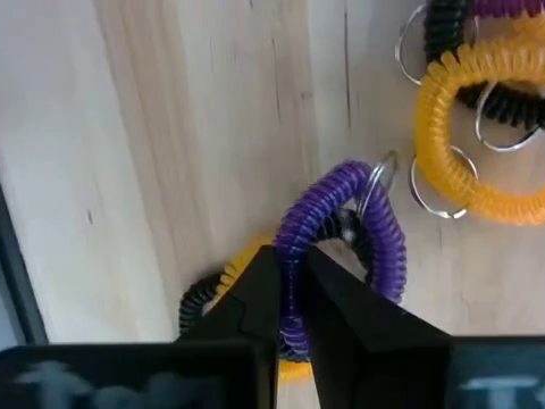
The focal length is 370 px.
Explaining to a person looking back at the camera: is the black coil at pixel (516, 108) on their right or left relative to the purple spring keychain at pixel (349, 182)?

left

If the purple spring keychain at pixel (349, 182) drifted to the right in the image and the black coil at pixel (516, 108) didn't move, would the two get closer horizontally?

yes

